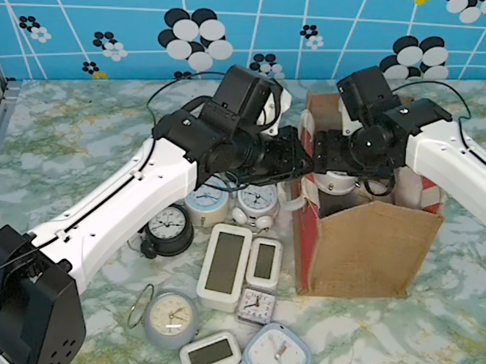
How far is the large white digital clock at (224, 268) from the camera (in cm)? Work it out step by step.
True size ≈ 15.1 cm
Edges: (216, 312), (232, 223)
Size in the image = √((232 - 216)² + (312 - 223)²) = 90 px
Focal length ≈ 540 px
Distance from the camera = focal length · true size / size in the image = 540 · 15.1 / 90 = 90.6 cm
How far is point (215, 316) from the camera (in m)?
0.892
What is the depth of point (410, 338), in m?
0.869
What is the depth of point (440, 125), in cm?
63.7
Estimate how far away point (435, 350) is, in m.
0.859
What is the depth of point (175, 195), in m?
0.570
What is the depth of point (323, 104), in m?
0.903
